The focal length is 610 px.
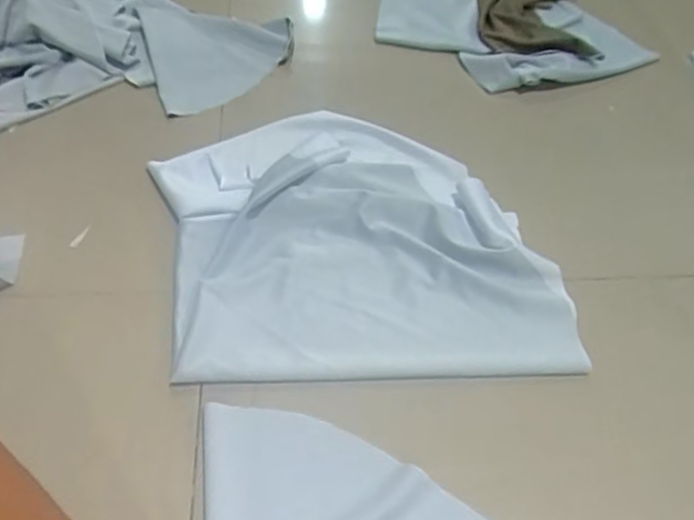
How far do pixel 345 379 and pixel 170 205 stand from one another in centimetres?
23.3

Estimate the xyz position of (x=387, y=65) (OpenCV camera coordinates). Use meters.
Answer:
(0.054, -0.257, 0.808)

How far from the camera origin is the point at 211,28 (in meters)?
0.720

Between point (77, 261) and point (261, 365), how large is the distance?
7.51 inches

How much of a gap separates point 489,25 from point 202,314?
0.601 metres

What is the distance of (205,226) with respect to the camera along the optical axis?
547 mm

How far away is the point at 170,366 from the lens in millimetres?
465

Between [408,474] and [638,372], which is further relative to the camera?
[638,372]

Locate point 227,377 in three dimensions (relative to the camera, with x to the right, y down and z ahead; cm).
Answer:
(-9.0, 8.9, 46.6)

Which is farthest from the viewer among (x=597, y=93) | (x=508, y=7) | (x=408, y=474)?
(x=508, y=7)

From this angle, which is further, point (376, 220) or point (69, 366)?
point (376, 220)

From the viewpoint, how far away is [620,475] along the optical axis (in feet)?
1.545

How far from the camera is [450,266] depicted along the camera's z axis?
1.786 ft

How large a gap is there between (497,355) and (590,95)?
0.432m

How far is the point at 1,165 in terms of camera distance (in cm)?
61.0

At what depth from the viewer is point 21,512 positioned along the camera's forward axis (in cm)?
28.6

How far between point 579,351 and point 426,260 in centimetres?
14.9

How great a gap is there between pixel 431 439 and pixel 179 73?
1.675ft

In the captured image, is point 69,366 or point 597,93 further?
point 597,93

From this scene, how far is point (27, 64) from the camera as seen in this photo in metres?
0.667

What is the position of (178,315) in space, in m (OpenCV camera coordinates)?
(-0.135, 0.044, 0.495)

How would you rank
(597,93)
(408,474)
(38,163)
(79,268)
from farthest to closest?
(597,93), (38,163), (79,268), (408,474)

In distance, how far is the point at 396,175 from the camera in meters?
0.610
